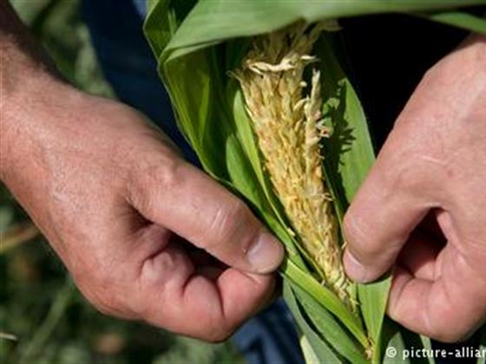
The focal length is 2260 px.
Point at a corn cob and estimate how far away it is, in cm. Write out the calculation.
Location: (296, 142)
Edge pixels: (272, 33), (353, 308)
Size in pixels = √((353 - 272)² + (308 - 33)²) = 287 px
Real size ≈ 11.5 cm
Distance = focal length · real size / size in pixels = 2260 · 11.5 / 287 = 90.6 cm
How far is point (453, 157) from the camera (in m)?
0.846
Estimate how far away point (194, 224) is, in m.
0.932
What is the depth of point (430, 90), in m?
0.856
